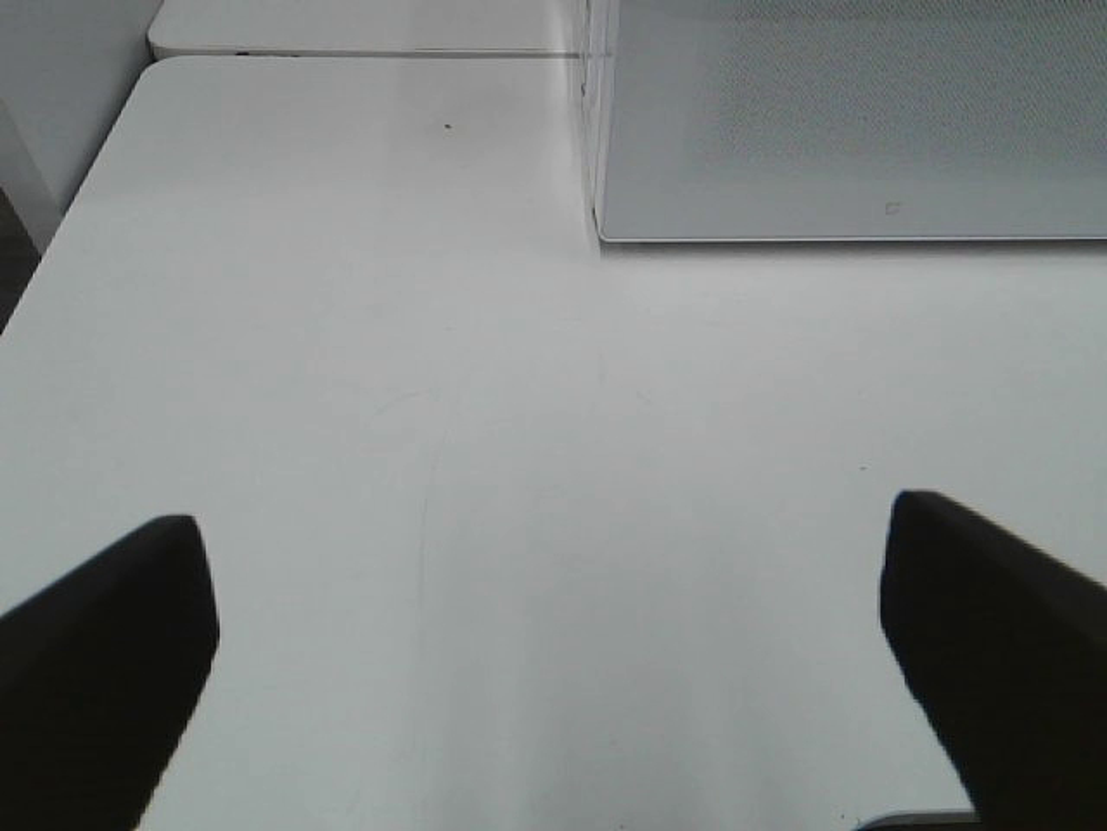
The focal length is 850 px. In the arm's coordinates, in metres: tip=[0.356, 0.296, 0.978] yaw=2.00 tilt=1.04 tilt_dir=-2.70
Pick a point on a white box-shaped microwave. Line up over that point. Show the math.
White box-shaped microwave: at (748, 120)
Going straight down, the gripper lands: below the picture
Gap right in the picture: about 0.108 m
Gap up in the picture: about 0.354 m
Picture right, in the arm's axes = (cos(yaw), sin(yaw)) = (cos(2.00), sin(2.00)) = (-0.416, 0.909)
Picture up, in the arm's axes = (-sin(yaw), cos(yaw)) = (-0.909, -0.416)
Move = gap right * picture right + gap up * picture up = 0.108 * (-0.416, 0.909) + 0.354 * (-0.909, -0.416) = (-0.367, -0.049) m
Goal = tip + move = (0.356, 0.296) + (-0.367, -0.049) = (-0.011, 0.247) m
Length of the move = sqrt((-0.367)^2 + (-0.049)^2) = 0.370 m
Lined up before the move (within 0.02 m)? 0.370 >= 0.02, so no
